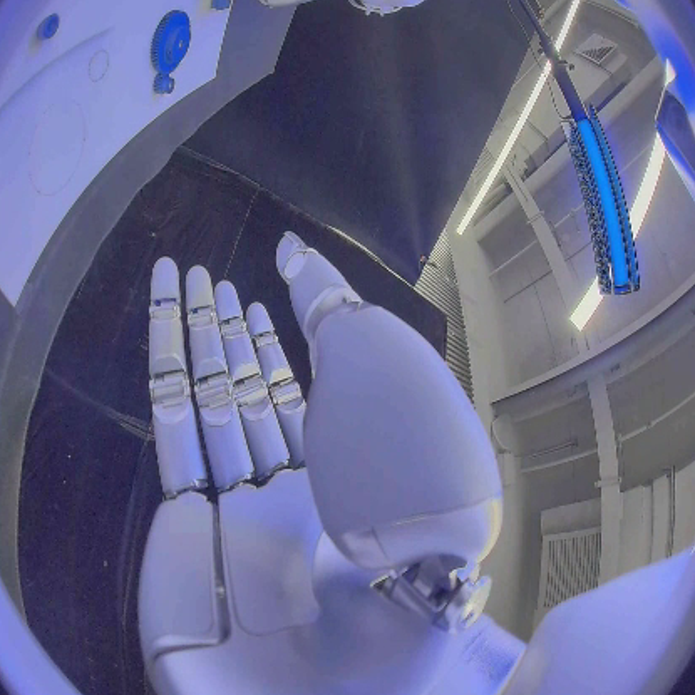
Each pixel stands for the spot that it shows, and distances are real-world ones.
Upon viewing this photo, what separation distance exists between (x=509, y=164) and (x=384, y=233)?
2.452 metres

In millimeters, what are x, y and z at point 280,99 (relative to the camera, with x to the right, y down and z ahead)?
(-265, -808, 675)

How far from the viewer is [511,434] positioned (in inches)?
61.81

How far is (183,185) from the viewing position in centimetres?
65.0

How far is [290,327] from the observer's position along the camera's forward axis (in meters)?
0.762

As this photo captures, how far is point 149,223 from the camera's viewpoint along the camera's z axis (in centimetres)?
56.3

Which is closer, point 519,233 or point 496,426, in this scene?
point 496,426

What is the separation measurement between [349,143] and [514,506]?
231.6 cm

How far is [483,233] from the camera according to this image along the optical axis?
265.2cm

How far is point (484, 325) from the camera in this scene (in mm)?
1862

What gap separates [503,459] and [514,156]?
10.269 feet

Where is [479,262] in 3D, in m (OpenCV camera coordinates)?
(1.582, -0.790, 2.357)

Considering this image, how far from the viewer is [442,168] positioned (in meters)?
1.010

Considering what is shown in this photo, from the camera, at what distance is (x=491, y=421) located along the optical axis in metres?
1.497

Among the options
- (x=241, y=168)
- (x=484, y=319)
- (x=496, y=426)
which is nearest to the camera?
(x=241, y=168)

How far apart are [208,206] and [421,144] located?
101.1 centimetres

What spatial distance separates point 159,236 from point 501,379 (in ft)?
7.995

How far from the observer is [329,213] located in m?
0.996

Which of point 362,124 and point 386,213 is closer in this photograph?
point 362,124

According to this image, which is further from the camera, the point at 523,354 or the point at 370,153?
the point at 523,354

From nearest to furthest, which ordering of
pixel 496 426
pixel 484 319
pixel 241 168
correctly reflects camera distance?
pixel 241 168 → pixel 496 426 → pixel 484 319

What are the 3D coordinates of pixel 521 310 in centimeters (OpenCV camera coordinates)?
(204.8, -31.5, 219.6)

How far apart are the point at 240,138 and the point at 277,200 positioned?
0.909 ft
